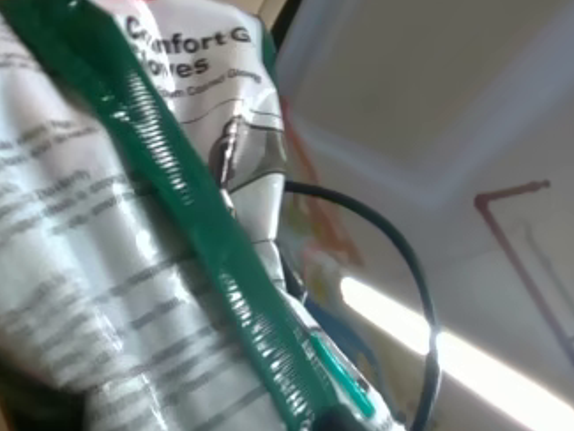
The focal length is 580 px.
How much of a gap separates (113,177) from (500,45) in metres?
1.97

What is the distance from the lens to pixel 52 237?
0.281ft

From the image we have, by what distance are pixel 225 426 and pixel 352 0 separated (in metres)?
2.27

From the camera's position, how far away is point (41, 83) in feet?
0.29

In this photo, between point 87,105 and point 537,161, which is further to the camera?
point 537,161

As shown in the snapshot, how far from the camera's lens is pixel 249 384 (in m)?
0.09

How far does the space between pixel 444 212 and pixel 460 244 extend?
124 millimetres

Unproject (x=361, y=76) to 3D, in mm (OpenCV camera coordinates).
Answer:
(272, -525, 2246)

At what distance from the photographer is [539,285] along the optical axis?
6.305ft

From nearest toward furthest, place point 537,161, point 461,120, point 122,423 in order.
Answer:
point 122,423 < point 537,161 < point 461,120

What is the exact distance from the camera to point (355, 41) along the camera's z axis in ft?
7.30

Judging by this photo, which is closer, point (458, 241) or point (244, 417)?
point (244, 417)

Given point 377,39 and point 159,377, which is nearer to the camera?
point 159,377

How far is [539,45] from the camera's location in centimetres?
179.2

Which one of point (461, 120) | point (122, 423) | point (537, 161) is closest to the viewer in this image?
point (122, 423)

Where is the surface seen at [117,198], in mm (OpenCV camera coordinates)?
(-26, -3, 87)

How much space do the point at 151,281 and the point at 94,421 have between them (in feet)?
0.07

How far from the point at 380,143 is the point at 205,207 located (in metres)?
2.22

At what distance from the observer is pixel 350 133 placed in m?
2.36

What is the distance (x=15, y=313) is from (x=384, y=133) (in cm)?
221.9

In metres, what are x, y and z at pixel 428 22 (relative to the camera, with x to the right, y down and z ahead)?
(0.461, -0.642, 1.999)

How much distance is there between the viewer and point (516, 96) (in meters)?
1.87

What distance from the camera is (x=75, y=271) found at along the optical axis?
8.4cm
